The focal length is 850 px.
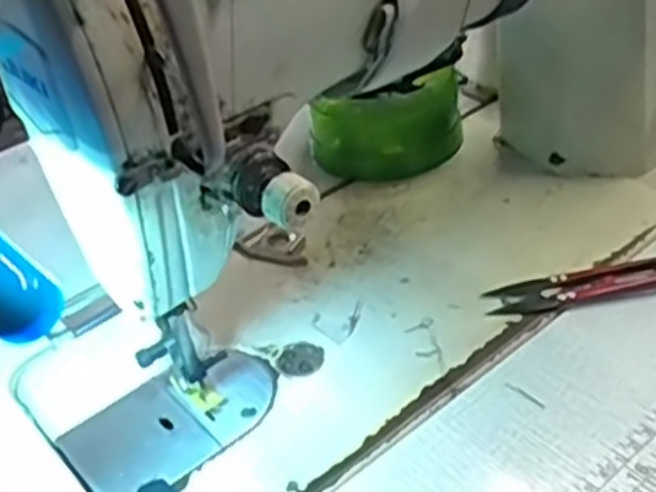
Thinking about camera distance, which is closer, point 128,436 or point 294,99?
point 294,99

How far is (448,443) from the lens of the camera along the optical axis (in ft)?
1.221

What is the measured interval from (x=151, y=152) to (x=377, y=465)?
0.545ft

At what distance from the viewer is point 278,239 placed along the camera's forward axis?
50.0 cm

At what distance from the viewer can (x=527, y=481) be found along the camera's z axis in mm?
349

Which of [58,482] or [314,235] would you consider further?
[314,235]

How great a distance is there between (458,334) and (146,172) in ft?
0.619

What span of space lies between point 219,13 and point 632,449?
242mm

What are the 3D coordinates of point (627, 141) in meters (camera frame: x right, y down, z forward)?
(0.177, -0.062, 0.495)

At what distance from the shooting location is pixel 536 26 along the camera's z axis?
47.5 centimetres

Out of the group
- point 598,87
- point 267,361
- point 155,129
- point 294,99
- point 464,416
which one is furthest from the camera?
point 598,87

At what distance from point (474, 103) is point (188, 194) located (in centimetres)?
34.6

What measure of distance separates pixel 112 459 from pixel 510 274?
0.728 ft

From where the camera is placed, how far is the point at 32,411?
1.385ft

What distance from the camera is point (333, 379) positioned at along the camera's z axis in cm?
41.1

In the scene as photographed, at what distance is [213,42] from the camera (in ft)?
0.971

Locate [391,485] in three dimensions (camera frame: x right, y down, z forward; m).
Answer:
(0.027, 0.101, 0.357)

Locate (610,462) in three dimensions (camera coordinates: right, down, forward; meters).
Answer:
(0.118, 0.090, 0.350)

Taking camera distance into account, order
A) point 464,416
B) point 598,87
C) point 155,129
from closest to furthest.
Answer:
point 155,129
point 464,416
point 598,87

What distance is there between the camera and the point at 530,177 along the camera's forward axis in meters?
0.525

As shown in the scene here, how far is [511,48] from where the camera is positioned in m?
0.497

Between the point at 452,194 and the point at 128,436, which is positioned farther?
the point at 452,194

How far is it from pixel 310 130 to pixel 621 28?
209 millimetres
